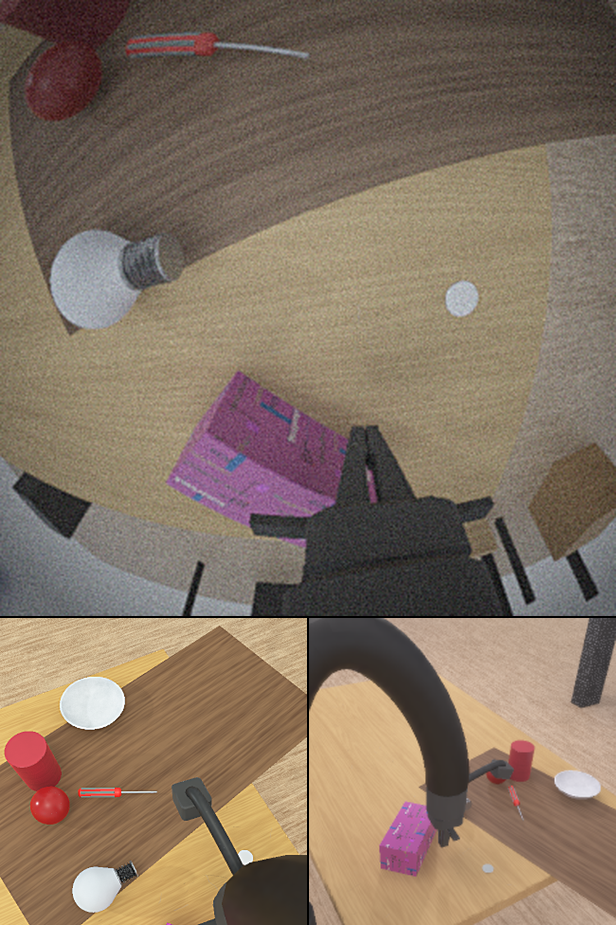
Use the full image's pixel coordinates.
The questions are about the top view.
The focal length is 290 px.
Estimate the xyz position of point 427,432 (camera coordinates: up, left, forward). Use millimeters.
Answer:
(-95, -90, 193)

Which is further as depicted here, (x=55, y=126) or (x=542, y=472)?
(x=542, y=472)

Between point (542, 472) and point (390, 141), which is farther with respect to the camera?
point (542, 472)

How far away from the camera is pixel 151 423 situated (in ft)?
0.696

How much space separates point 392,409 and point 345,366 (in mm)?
50

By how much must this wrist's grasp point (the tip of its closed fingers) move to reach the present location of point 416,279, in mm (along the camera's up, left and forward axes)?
(88, -31, 6)

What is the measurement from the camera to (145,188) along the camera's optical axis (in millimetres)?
149

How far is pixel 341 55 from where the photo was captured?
0.117 m

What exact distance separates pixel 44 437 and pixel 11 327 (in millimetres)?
174

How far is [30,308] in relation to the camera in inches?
7.39

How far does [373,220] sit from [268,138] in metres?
0.073

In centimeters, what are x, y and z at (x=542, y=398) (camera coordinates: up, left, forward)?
(-42.6, -108.4, 98.4)

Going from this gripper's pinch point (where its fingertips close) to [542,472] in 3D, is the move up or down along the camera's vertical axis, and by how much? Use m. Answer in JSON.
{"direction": "down", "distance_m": 0.967}

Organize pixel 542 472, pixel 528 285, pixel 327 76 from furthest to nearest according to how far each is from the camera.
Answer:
pixel 542 472, pixel 528 285, pixel 327 76

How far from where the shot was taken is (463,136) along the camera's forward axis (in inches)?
4.96

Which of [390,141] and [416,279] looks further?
[416,279]

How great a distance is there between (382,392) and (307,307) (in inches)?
3.04

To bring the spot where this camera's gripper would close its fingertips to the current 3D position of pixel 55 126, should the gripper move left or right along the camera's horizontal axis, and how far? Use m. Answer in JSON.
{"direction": "left", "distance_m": 0.232}

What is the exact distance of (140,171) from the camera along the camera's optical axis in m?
0.146

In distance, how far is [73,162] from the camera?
0.471ft

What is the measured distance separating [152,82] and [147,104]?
0.016 metres

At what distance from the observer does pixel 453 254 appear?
150 mm

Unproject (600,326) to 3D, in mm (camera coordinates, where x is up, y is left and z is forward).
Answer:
(-87, -1351, 845)

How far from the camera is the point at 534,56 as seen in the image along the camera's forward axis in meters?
0.096

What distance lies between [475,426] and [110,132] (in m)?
0.343

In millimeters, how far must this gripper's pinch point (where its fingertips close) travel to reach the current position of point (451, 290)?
98

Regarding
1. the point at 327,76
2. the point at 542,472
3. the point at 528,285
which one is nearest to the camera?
the point at 327,76
